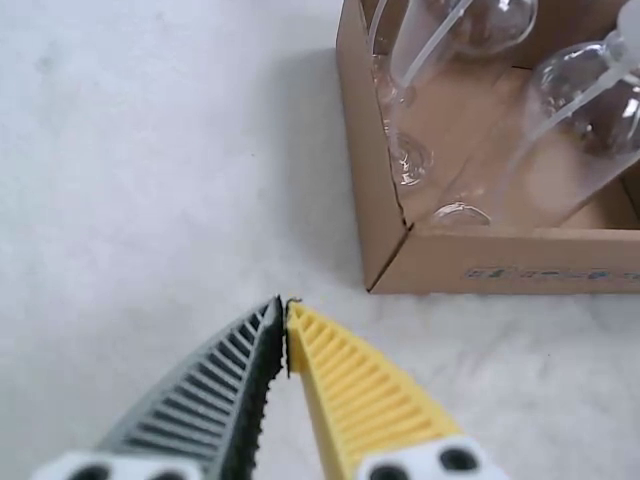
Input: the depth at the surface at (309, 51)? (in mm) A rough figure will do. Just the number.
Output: 272
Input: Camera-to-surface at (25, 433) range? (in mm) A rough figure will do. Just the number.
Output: 144
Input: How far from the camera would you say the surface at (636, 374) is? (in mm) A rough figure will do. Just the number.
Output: 184
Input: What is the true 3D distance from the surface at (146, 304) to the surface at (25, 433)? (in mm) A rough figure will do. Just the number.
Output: 55
